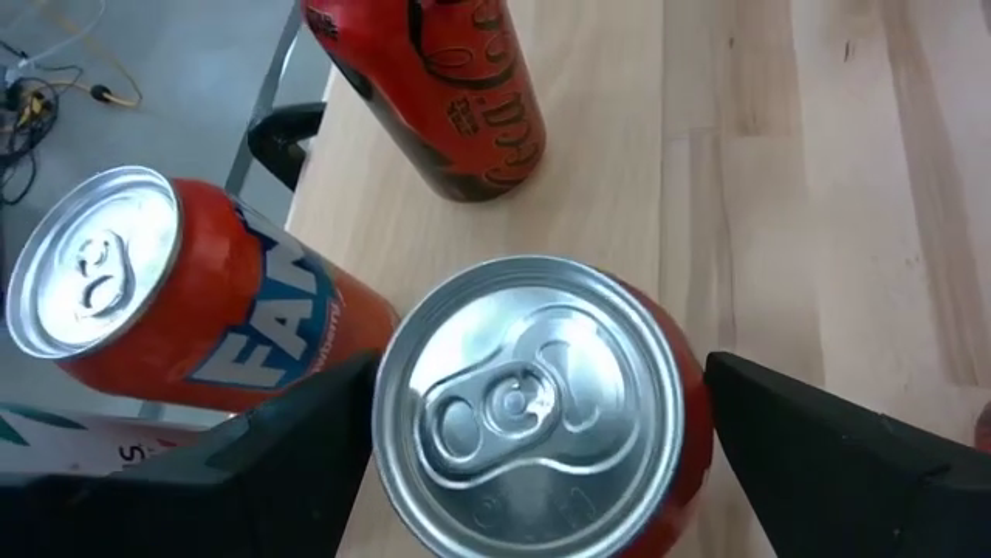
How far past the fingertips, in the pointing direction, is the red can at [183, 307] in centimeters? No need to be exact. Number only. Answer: 2
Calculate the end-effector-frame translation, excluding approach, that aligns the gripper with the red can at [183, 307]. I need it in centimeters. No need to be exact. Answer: 9 to the left; 1 up
